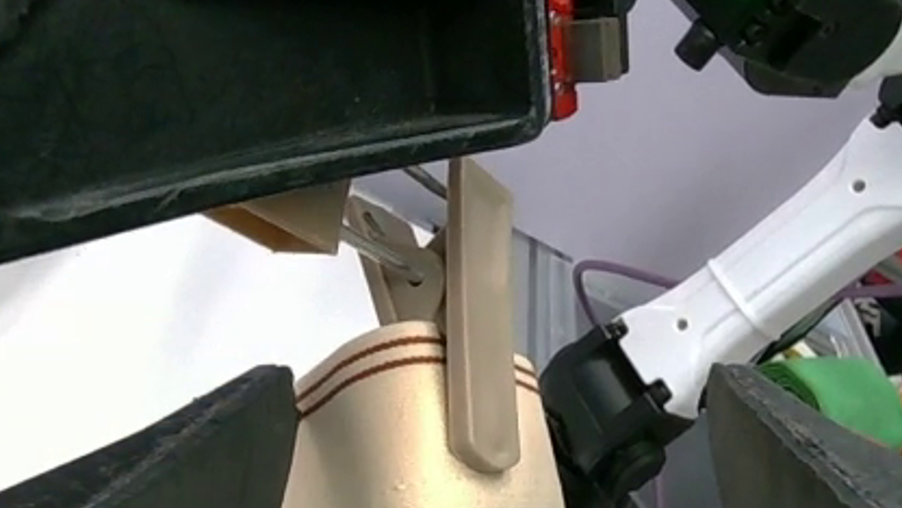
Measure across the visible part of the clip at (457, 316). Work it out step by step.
Physical size ≈ 2.4 cm
Endpoints: (379, 319), (511, 314)
Size in the image = sqrt((511 - 379)^2 + (319 - 314)^2) = 132 px
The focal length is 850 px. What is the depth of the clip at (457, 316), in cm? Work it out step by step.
Depth = focal length * physical size / size in the image = 850 * 2.4 / 132 = 15.5 cm
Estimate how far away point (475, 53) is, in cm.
11.2
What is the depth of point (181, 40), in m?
0.081
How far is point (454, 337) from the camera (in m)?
0.143
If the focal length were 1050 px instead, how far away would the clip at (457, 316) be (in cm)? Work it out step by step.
Depth = focal length * physical size / size in the image = 1050 * 2.4 / 132 = 19.1 cm
